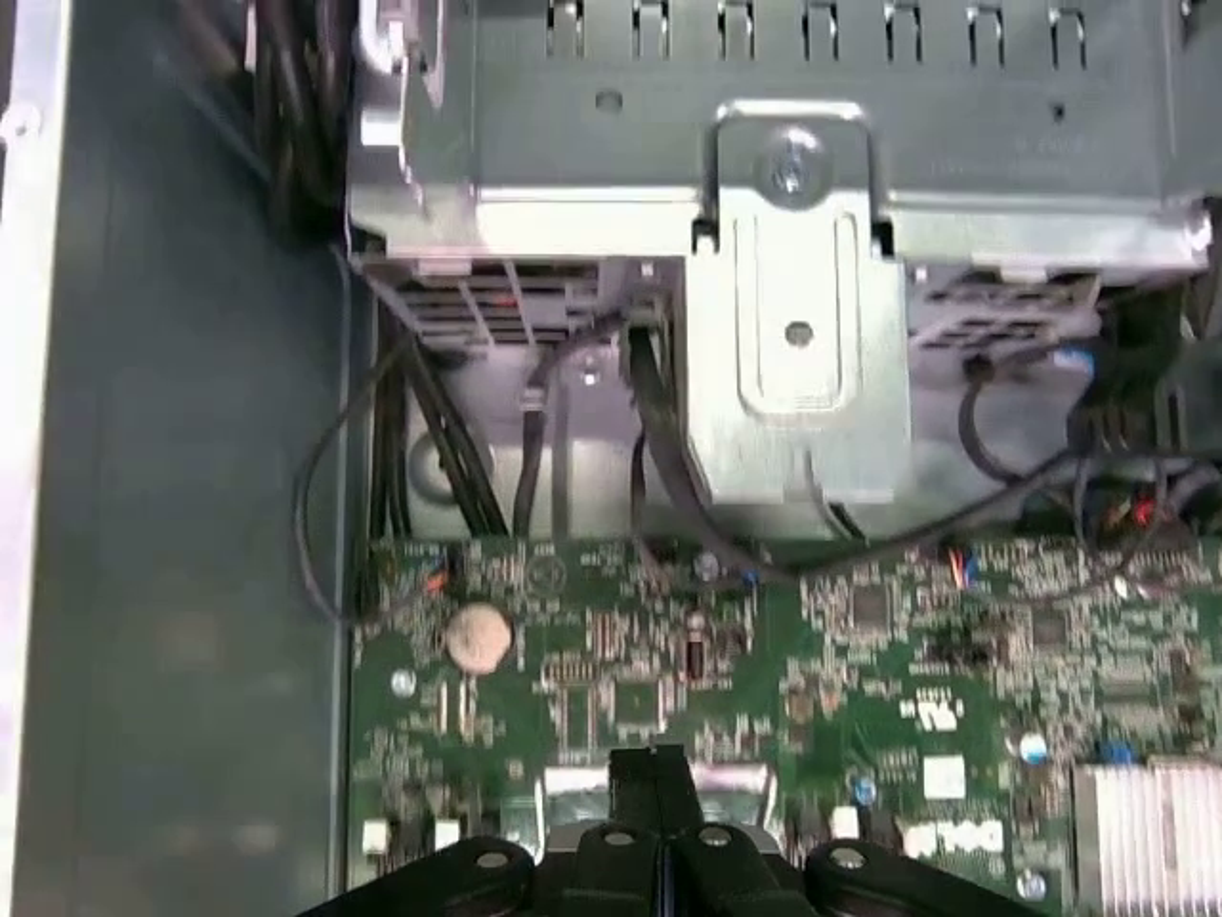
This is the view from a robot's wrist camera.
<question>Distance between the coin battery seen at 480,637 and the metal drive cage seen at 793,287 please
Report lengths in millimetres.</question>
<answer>Approximately 137 millimetres.</answer>
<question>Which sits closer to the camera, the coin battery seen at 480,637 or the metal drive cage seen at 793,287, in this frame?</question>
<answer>Pretty sure it's the metal drive cage.</answer>
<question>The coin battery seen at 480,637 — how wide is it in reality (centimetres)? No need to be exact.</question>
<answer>Around 2 centimetres, I'd say.</answer>
